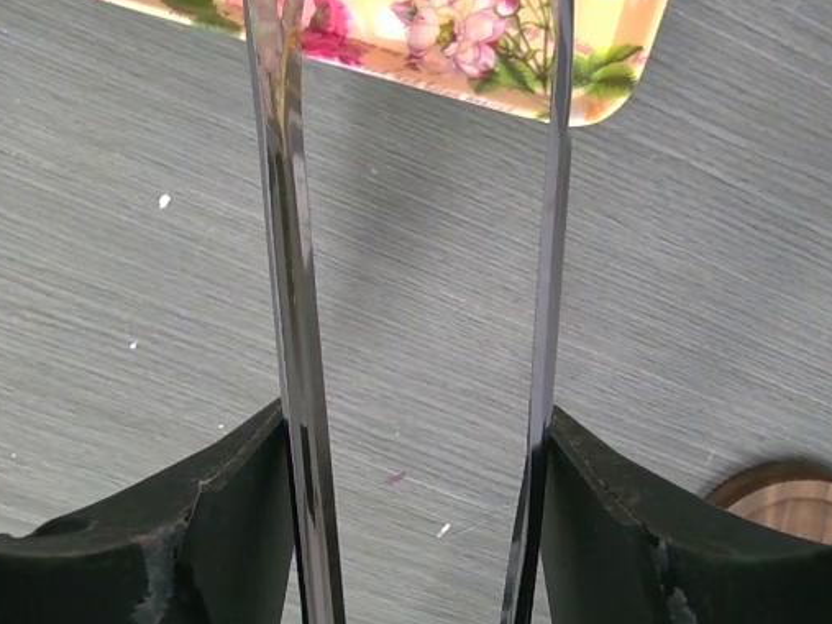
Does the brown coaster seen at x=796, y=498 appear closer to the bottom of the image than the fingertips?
yep

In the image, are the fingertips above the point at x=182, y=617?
yep

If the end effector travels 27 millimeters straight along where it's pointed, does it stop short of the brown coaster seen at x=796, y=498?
yep

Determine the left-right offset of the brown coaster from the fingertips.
right 163 millimeters

